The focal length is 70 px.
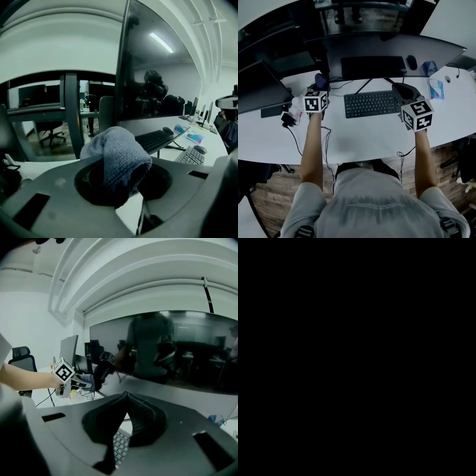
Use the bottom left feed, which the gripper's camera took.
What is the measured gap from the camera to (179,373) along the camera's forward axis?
0.124 m

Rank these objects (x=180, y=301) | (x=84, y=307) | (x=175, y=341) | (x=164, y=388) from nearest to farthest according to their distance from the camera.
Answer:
(x=175, y=341), (x=164, y=388), (x=180, y=301), (x=84, y=307)

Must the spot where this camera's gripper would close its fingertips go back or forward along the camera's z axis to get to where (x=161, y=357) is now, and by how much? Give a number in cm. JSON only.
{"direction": "forward", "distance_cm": 4.1}

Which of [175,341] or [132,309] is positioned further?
[132,309]

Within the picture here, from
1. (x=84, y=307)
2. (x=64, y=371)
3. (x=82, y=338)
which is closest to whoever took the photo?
(x=64, y=371)

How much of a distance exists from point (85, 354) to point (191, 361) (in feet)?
4.895

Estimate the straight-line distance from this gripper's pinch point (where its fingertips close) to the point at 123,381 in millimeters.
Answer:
133

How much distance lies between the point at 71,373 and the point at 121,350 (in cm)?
22.3

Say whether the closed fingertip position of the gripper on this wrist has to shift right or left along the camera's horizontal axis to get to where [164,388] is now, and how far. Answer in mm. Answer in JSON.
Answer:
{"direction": "right", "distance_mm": 110}

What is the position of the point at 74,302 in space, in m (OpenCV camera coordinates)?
(-0.882, -1.036, 1.062)

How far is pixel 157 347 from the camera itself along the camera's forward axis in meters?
0.150

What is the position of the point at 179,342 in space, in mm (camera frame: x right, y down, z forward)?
(129, -33, 117)

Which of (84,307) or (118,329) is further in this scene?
(84,307)

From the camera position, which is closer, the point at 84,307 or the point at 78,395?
the point at 78,395

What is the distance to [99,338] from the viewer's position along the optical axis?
28.1 centimetres

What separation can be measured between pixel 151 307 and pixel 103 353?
58.3 cm

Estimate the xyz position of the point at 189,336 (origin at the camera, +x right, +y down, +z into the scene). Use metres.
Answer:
(0.146, -0.045, 0.101)

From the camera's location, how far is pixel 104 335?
0.853 feet

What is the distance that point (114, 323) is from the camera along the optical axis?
0.727 ft

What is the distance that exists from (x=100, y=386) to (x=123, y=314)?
71.2 cm

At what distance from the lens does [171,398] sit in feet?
0.454

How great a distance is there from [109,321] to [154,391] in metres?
0.265

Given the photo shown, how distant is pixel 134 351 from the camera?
19.1 centimetres

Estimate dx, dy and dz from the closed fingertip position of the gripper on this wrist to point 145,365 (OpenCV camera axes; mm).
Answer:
(63, -31, 71)

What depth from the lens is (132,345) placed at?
193mm

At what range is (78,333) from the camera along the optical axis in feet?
3.975

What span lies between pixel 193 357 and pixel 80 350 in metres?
1.481
